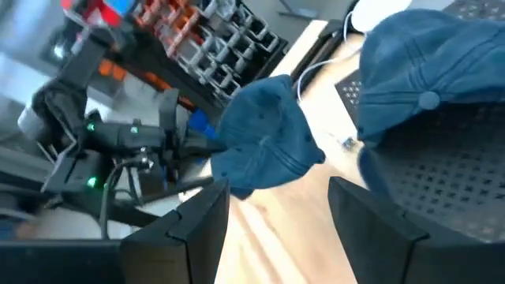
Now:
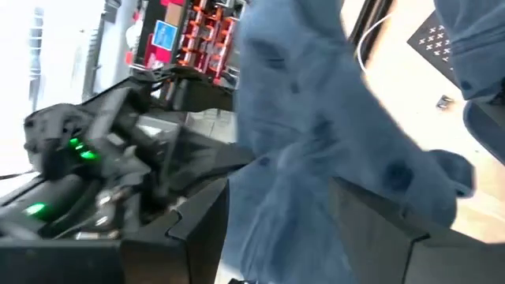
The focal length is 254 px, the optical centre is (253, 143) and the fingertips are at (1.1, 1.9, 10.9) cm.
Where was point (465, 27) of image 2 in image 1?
[369, 86]
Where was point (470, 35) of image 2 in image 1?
[370, 94]
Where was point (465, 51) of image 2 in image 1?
[365, 104]
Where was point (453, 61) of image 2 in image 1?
[357, 109]
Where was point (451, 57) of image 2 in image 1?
[357, 105]
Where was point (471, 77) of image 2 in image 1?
[365, 124]
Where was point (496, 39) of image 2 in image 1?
[384, 101]
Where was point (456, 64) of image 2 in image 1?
[358, 111]
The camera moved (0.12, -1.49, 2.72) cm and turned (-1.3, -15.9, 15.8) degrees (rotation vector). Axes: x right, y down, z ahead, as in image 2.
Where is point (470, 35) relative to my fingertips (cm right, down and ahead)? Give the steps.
Match in image 1: (370, 94)
Lens distortion: small, but the point shifts too little to triangulate reliably
Depth ≈ 20.4 cm
Right of the camera ≈ 17.7 cm
Down from the camera ≈ -8.8 cm
From the fingertips = (right, down, depth) - fingertips = (17.7, -8.8, 20.4) - (1.1, 1.9, 10.9) = (16.6, -10.7, 9.5) cm
Between the fingers? no
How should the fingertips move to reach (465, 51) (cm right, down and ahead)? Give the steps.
Match in image 1: (365, 104)
Lens distortion: small, but the point shifts too little to triangulate reliably
Depth ≈ 21.3 cm
Right of the camera ≈ 18.0 cm
Down from the camera ≈ -7.8 cm
From the fingertips = (right, down, depth) - fingertips = (18.0, -7.8, 21.3) - (1.1, 1.9, 10.9) = (16.9, -9.7, 10.4) cm
Between the fingers? no
